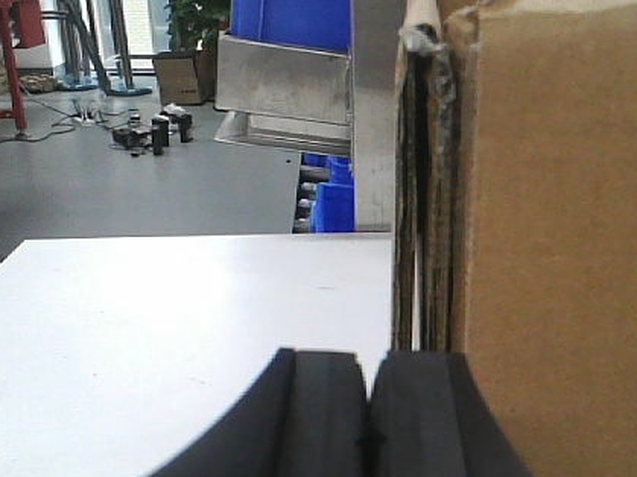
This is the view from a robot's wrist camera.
| table pixel | x=111, y=369 |
| more remote of the spot at x=546, y=369 and the spot at x=548, y=17 | The spot at x=546, y=369. |
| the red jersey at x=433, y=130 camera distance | Not visible. |
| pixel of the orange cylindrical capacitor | No orange cylindrical capacitor in this image. |
